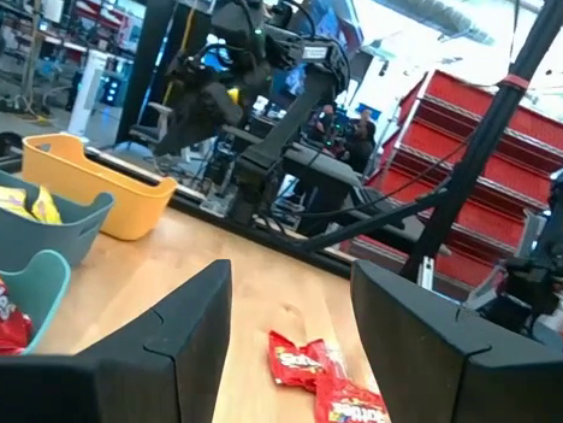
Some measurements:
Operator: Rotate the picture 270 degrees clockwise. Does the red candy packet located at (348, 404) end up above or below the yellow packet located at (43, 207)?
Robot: Above.
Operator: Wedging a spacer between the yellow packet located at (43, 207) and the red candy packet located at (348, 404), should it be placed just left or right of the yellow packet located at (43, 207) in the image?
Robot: Right.
